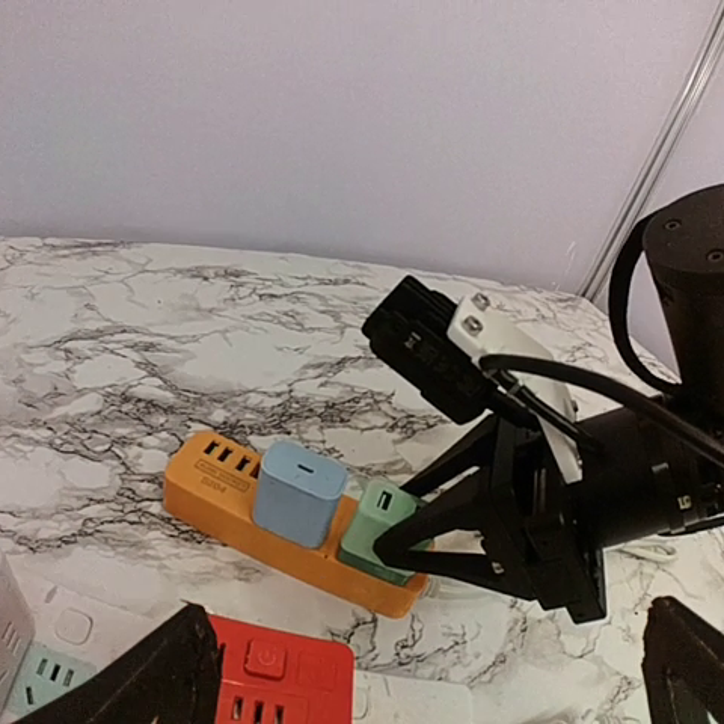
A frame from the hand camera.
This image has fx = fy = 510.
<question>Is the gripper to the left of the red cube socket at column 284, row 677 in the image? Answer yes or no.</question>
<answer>no</answer>
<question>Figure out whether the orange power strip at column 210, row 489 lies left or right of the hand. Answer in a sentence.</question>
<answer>Relative to my fingers, the orange power strip at column 210, row 489 is on my left.</answer>
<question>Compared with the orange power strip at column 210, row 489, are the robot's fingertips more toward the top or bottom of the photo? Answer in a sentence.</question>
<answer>The robot's fingertips are nearer the bottom of the photo than the orange power strip at column 210, row 489.</answer>
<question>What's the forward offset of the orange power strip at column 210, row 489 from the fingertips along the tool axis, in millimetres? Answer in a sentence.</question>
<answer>The forward distance from the fingertips along the approach axis to the orange power strip at column 210, row 489 is 145 millimetres.</answer>
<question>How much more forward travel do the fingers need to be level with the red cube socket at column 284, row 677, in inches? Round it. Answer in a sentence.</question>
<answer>To be level with the red cube socket at column 284, row 677, the gripper must still advance 1 inch.</answer>
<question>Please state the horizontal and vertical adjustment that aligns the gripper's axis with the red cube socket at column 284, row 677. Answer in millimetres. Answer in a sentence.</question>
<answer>Aligning the claw with the red cube socket at column 284, row 677 in gripper coordinates takes 46 millimetres left and 58 millimetres down.</answer>
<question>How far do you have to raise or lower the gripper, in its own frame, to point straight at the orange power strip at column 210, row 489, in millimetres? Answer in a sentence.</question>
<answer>The up/down move of the end effector in its own frame that lines it up with the orange power strip at column 210, row 489 is 78 millimetres down.</answer>
